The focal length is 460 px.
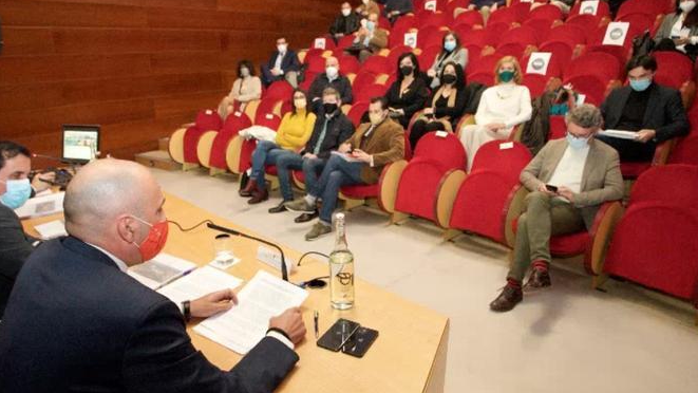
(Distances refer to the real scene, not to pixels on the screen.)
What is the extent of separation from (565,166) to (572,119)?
0.31 m

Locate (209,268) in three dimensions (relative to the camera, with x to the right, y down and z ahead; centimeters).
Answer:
(-56, 29, 179)

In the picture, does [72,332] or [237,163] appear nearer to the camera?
[72,332]

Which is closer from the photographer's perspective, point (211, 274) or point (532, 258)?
point (211, 274)

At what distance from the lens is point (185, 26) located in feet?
23.2

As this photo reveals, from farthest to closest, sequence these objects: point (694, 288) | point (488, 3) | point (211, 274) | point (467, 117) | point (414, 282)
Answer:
point (488, 3) > point (467, 117) > point (414, 282) > point (694, 288) > point (211, 274)

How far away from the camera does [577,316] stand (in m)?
2.82

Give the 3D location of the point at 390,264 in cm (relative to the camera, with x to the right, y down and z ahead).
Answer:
(30, 52, 348)

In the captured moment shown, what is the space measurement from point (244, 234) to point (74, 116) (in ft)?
16.5

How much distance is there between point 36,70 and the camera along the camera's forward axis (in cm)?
530

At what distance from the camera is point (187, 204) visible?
259 centimetres

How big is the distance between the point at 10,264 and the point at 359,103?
4.10 m

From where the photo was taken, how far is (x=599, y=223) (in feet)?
9.58

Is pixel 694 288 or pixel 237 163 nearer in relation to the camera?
pixel 694 288

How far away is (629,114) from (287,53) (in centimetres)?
507

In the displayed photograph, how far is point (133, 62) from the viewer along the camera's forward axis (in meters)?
6.42

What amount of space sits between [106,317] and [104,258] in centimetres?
20

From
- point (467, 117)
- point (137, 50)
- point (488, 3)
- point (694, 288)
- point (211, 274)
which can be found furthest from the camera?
point (488, 3)

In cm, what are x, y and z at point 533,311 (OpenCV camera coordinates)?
(111, 70, 287)

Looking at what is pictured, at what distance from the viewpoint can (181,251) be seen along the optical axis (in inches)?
77.4

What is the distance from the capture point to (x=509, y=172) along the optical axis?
11.9ft

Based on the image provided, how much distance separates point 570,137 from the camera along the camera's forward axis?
125 inches

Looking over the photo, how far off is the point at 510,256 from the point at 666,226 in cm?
92
